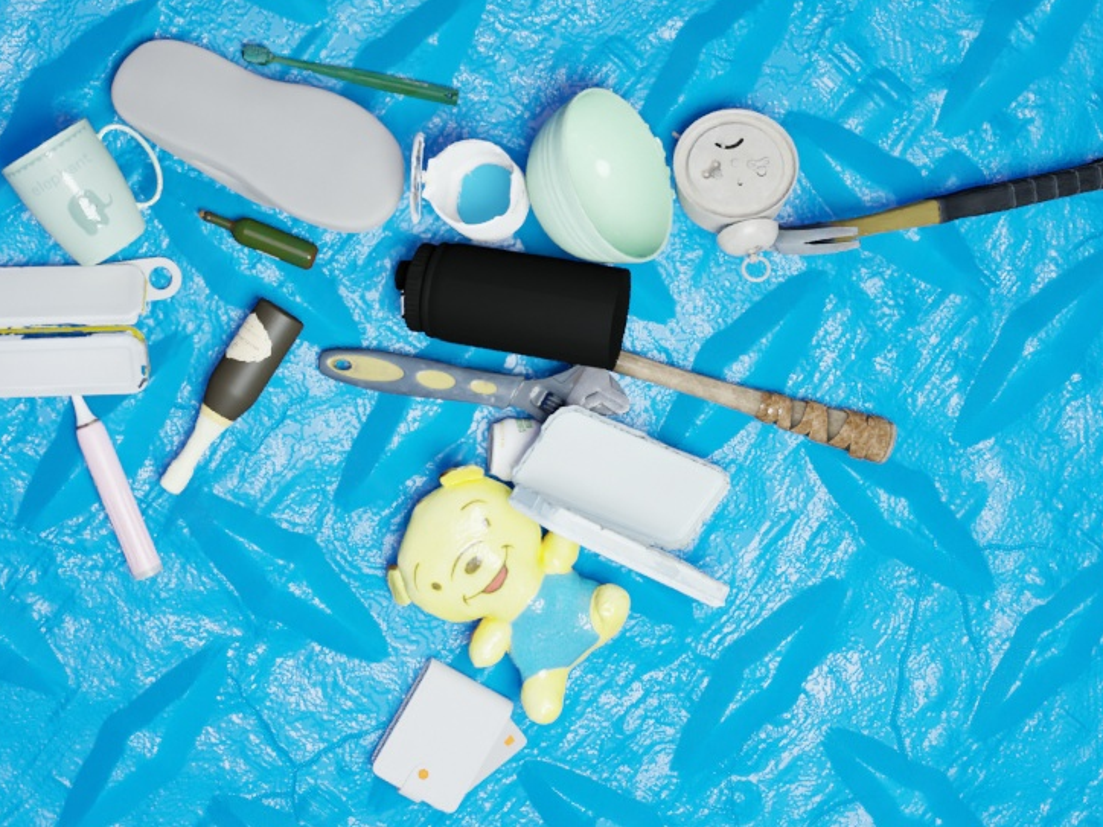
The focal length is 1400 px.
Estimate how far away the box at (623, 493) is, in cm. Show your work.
Edges: (492, 426), (721, 604)
Real size ≈ 24.7 cm
Size in pixels = √((721 − 492)² + (604 − 426)²) = 290 px
Depth = focal length × real size / size in pixels = 1400 × 24.7 / 290 = 119.2 cm
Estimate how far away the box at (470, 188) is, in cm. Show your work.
Edges: (410, 188), (526, 188)
Real size ≈ 9.5 cm
Size in pixels = 526 − 410 = 116 px
Depth = focal length × real size / size in pixels = 1400 × 9.5 / 116 = 114.7 cm
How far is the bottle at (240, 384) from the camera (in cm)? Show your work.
Edges: (283, 309), (166, 490)
Real size ≈ 18.6 cm
Size in pixels = √((283 − 166)² + (490 − 309)²) = 216 px
Depth = focal length × real size / size in pixels = 1400 × 18.6 / 216 = 120.6 cm
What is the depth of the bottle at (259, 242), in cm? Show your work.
Edges: (197, 211), (315, 258)
Real size ≈ 10.9 cm
Size in pixels = √((315 − 197)² + (258 − 211)²) = 127 px
Depth = focal length × real size / size in pixels = 1400 × 10.9 / 127 = 120.2 cm
